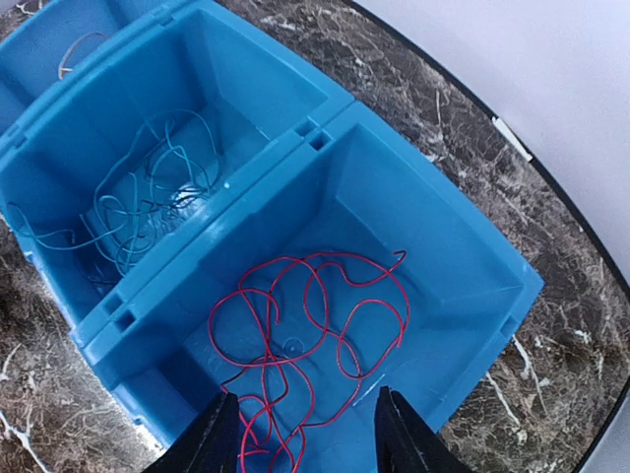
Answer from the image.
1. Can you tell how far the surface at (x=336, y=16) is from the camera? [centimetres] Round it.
35 cm
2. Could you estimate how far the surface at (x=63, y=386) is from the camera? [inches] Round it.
9 in
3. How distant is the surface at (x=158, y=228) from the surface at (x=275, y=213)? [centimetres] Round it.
13 cm
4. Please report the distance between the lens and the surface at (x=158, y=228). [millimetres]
268 mm
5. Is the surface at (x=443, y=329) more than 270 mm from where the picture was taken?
no
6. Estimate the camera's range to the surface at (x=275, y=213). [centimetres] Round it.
19 cm
